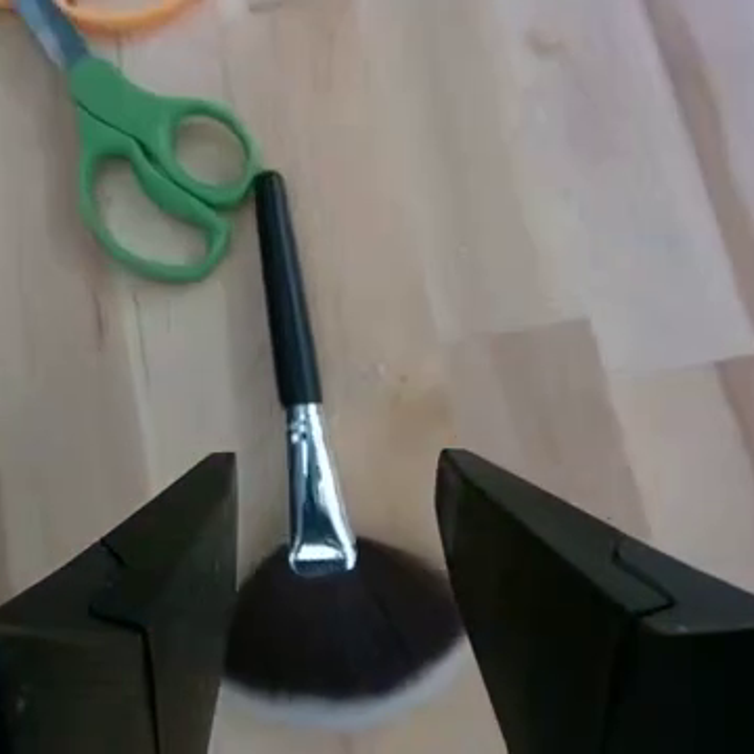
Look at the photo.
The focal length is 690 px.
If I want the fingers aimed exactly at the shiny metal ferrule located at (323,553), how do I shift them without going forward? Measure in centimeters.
0.1 centimetres left and 5.3 centimetres down
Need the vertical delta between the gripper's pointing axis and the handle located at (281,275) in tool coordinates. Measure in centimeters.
1.3 centimetres up
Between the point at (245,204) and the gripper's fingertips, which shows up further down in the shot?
the gripper's fingertips
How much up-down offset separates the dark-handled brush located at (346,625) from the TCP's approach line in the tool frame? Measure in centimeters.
7.3 centimetres down
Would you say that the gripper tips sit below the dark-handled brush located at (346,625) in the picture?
no
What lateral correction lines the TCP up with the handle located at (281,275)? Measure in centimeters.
1.2 centimetres left
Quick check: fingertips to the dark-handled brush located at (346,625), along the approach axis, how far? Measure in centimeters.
5.3 centimetres
